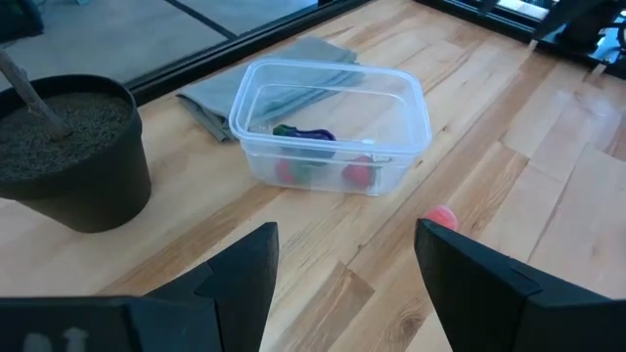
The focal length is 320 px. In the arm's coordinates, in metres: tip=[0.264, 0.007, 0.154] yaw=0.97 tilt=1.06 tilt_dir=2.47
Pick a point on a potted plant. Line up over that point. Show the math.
Potted plant: at (74, 175)
Going straight down, the gripper lands at: (303, 349)
Offset right in the image ≈ -0.170 m
Offset up in the image ≈ 0.087 m
Image right, in the arm's axes = (cos(yaw), sin(yaw)) = (cos(0.97), sin(0.97)) = (0.565, 0.825)
Image up, in the arm's axes = (-sin(yaw), cos(yaw)) = (-0.825, 0.565)
Move = offset right * image right + offset up * image up = -0.170 * (0.565, 0.825) + 0.087 * (-0.825, 0.565) = (-0.168, -0.091) m
New position = tip + move = (0.264, 0.007) + (-0.168, -0.091) = (0.096, -0.084) m
Distance to move = sqrt((-0.168)^2 + (-0.091)^2) = 0.191 m
Lined up to begin with (within 0.02 m)? 0.191 >= 0.02, so no
